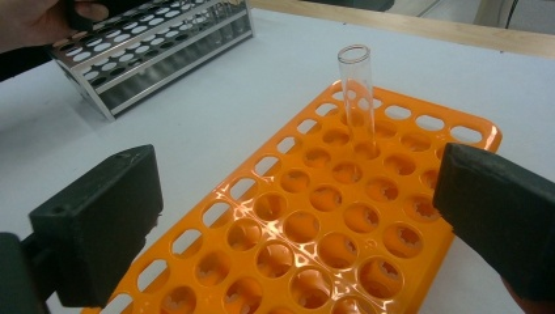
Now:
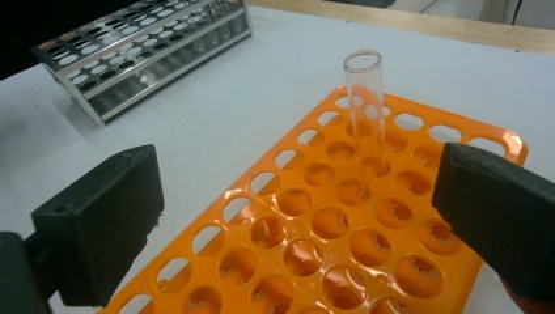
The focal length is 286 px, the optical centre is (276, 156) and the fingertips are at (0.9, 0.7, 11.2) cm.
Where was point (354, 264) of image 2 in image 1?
[347, 230]
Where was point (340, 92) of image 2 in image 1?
[336, 87]
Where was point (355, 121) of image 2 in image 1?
[349, 112]
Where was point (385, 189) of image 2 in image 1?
[375, 169]
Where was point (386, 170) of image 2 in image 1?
[377, 153]
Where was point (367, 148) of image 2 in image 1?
[359, 134]
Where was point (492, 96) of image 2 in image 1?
[477, 92]
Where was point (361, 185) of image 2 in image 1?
[354, 166]
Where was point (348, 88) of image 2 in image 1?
[343, 83]
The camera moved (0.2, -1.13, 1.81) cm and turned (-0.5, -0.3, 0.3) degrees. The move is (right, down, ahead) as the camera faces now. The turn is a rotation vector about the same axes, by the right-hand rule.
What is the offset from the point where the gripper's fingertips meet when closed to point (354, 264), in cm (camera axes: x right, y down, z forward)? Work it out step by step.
Same point in image 1: (347, 230)
Lens distortion: small
With the camera's turn undone = (347, 230) rotated by (0.5, 0.3, -0.3) degrees = (349, 227)
Shift in y = 227 - 264 = -37 px
Pixels from centre = 227 - 156 = 71 px
Depth = (focal length × move down - pixels from centre × move ahead) / shift = (286 × (-1.13) - 71 × 1.81) / (-37) = (-323.18 - 128.51) / (-37) = -451.69 / (-37) = 12.2 cm
Right of the camera = (x - centre x) × depth / focal length = (354 - 276) × 12.2 / 286 = 3.3 cm
Down from the camera = (y - centre y) × depth / focal length = (264 - 156) × 12.2 / 286 = 4.6 cm
From the fingertips = (right, down, depth) - fingertips = (3.3, 4.6, 12.2) - (0.9, 0.7, 11.2) = (2.4, 3.9, 1.0) cm
Between the fingers? no
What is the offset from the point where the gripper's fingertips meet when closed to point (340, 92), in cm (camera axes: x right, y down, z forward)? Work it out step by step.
Same point in image 1: (336, 87)
Lens distortion: small
With the camera's turn undone = (336, 87) rotated by (0.5, 0.3, -0.3) degrees = (337, 84)
Shift in y = 84 - 92 = -8 px, too small to triangulate
Depth ≈ 21.5 cm
Right of the camera = (x - centre x) × depth / focal length = (340 - 276) × 21.5 / 286 = 4.8 cm
Down from the camera = (y - centre y) × depth / focal length = (92 - 156) × 21.5 / 286 = -4.8 cm
From the fingertips = (right, down, depth) - fingertips = (4.8, -4.8, 21.5) - (0.9, 0.7, 11.2) = (3.9, -5.5, 10.3) cm
Between the fingers? no
